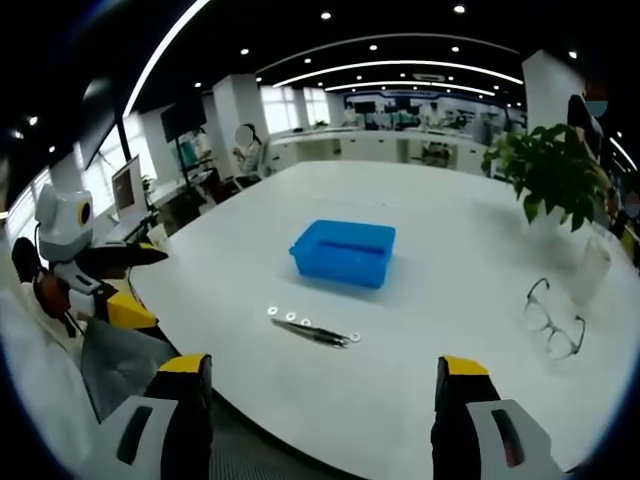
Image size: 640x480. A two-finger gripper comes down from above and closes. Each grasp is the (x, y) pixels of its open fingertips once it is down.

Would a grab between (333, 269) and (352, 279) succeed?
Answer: No

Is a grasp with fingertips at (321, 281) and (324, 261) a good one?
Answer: Yes

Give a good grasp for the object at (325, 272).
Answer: [[377, 256], [403, 257]]

